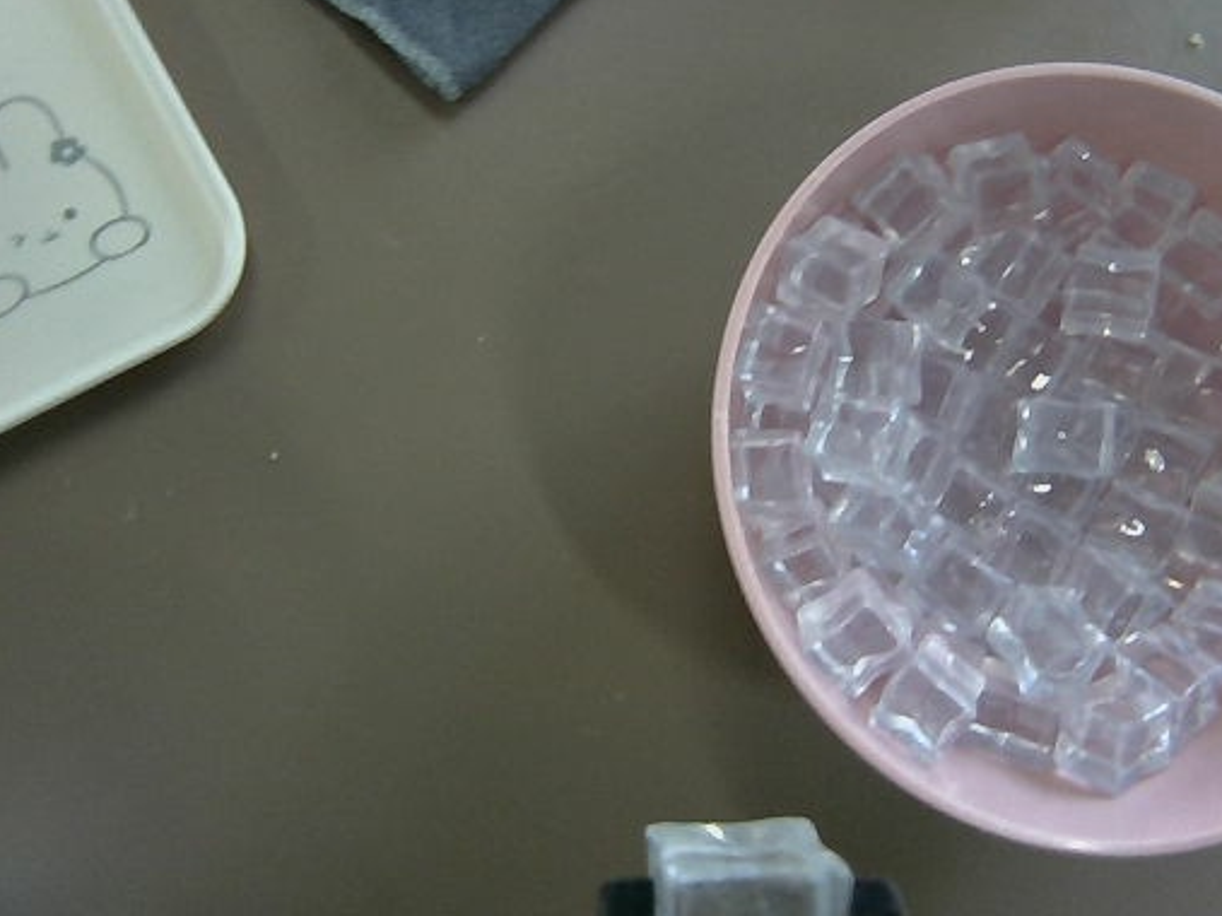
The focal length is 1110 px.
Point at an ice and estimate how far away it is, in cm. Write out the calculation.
Location: (929, 697)
Edge pixels: (894, 670), (968, 720)
Size in pixels = √((968 − 894)² + (720 − 670)²) = 89 px
Real size ≈ 2.2 cm
Depth = focal length × real size / size in pixels = 1110 × 2.2 / 89 = 27.4 cm
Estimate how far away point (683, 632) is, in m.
0.36
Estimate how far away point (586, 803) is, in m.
0.35
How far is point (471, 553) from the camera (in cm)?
35.5
